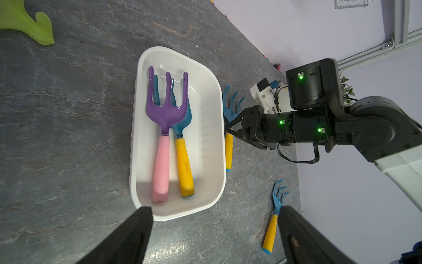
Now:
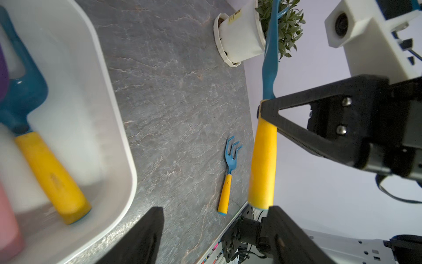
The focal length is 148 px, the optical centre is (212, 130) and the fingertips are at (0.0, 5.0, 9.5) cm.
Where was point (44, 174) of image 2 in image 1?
[182, 162]
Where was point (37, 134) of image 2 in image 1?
[184, 139]
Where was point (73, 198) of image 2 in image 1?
[190, 181]
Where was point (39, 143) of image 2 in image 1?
[184, 144]
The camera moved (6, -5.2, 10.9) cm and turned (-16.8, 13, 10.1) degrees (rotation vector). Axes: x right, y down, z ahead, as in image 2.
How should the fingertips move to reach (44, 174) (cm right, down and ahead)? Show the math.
Same point in image 1: (182, 162)
Lens distortion: small
Corrected for the turn = (182, 162) rotated by (16.8, -13, -10.1) degrees = (149, 127)
Parallax in x = 149 - 44 = 105 px
Pixels from centre = 149 - 212 = -63 px
Depth = (focal length * move right - pixels from centre * move ahead) / parallax = (148 * 6 - (-63) * 10.9) / 105 = (888 - (-686.7)) / 105 = 1574.7 / 105 = 15.0 cm
Right of the camera: about -17.0 cm
Down from the camera: about 4.2 cm
Offset = (right, down, depth) - fingertips = (-17.0, 4.2, 15.0) - (0.0, 5.0, 9.5) = (-17.0, -0.8, 5.5) cm
Is that point where the fingertips would close? no
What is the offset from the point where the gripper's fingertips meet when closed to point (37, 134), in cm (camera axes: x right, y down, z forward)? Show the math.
Same point in image 1: (184, 139)
Lens distortion: small
Corrected for the turn = (184, 139) rotated by (16.8, -13, -10.1) degrees = (144, 103)
Parallax in x = 144 - 37 = 107 px
Pixels from centre = 144 - 212 = -68 px
Depth = (focal length * move right - pixels from centre * move ahead) / parallax = (148 * 6 - (-68) * 10.9) / 107 = (888 - (-741.2)) / 107 = 1629.2 / 107 = 15.2 cm
Right of the camera = (x - centre x) * depth / focal length = (37 - 212) * 15.2 / 148 = -18.0 cm
Down from the camera = (y - centre y) * depth / focal length = (134 - 130) * 15.2 / 148 = 0.4 cm
Offset = (right, down, depth) - fingertips = (-18.0, 0.4, 15.2) - (0.0, 5.0, 9.5) = (-18.0, -4.6, 5.7) cm
Is that point where the fingertips would close? no
